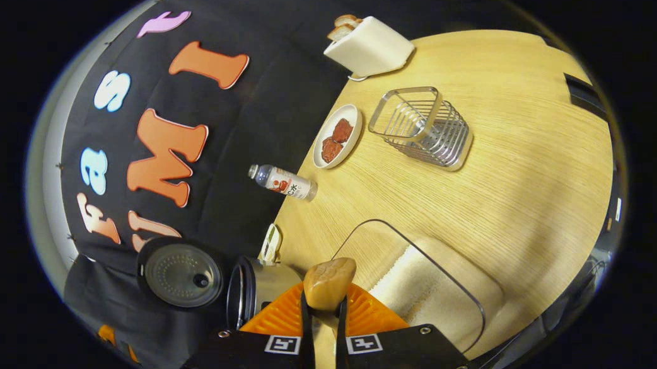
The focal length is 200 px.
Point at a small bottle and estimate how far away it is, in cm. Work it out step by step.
Position in the image: (282, 182)
Edge pixels: (249, 170), (314, 192)
Size in pixels = √((314 - 249)² + (192 - 170)²) = 69 px
True size ≈ 18.0 cm
Depth = focal length × true size / size in pixels = 200 × 18.0 / 69 = 52.2 cm
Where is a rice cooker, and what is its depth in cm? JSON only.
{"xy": [256, 282], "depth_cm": 27.7}
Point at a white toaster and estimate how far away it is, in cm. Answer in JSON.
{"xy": [367, 46], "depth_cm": 30.5}
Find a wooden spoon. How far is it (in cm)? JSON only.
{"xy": [329, 283], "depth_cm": 10.0}
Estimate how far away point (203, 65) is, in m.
0.46
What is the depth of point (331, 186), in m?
0.49
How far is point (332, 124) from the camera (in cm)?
55.9
